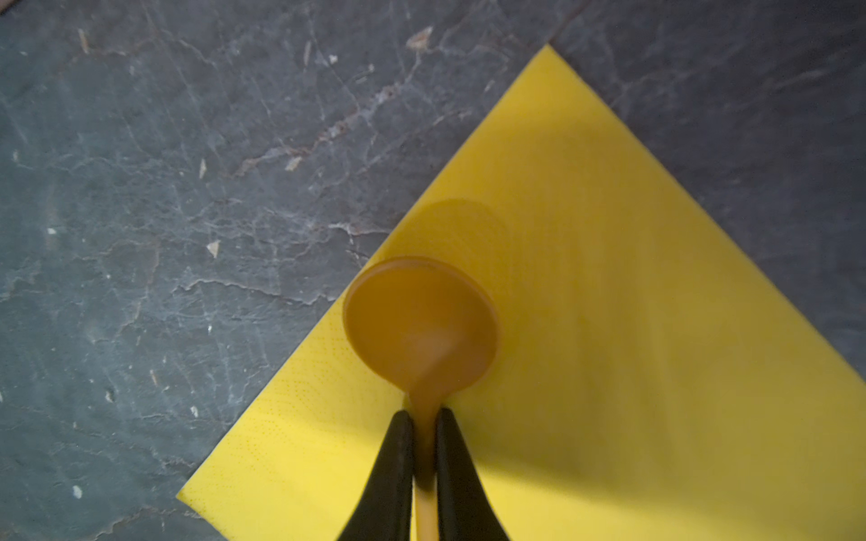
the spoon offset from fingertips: Left: 0.00 m, up: 0.04 m, forward: 0.01 m
